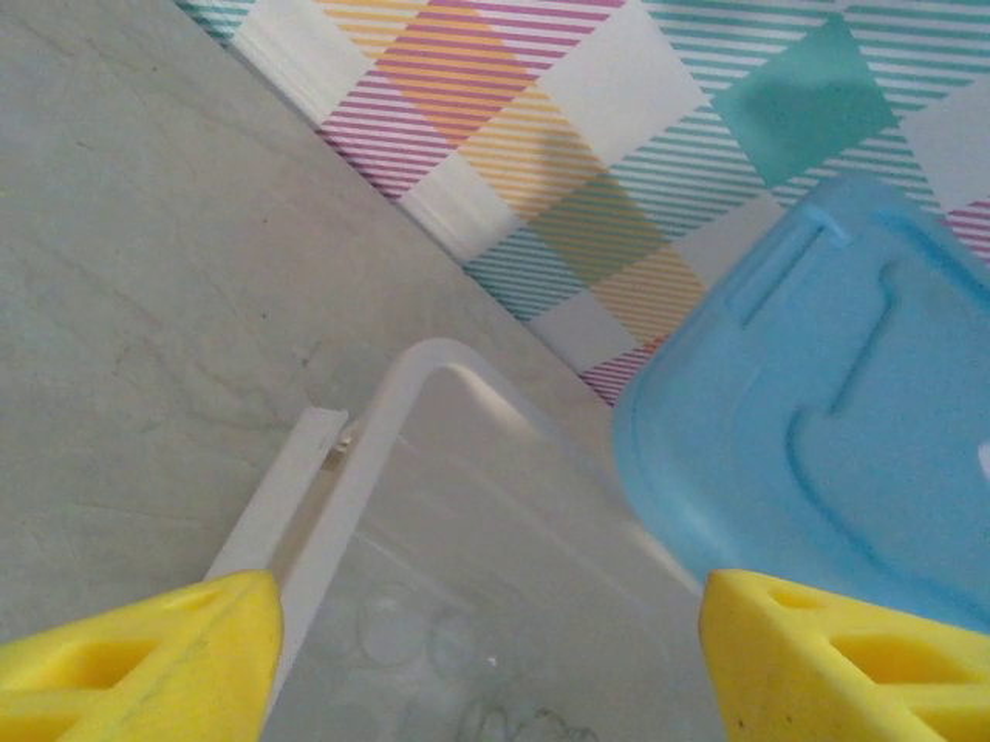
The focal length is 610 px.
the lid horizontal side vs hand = right
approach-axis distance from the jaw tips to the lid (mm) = 106
